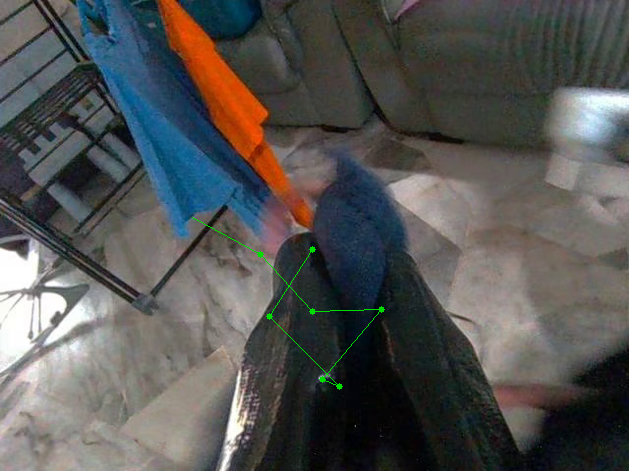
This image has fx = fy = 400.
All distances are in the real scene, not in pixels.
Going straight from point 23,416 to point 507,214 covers 1459 millimetres.
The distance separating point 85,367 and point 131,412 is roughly 292 millimetres.
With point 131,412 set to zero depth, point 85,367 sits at 179 millimetres.
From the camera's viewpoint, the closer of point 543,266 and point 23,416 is point 543,266.
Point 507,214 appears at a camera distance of 922 millimetres.
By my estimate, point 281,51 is 1130 millimetres from the camera.
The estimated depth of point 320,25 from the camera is 1021 millimetres.
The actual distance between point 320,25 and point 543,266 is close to 794 millimetres.
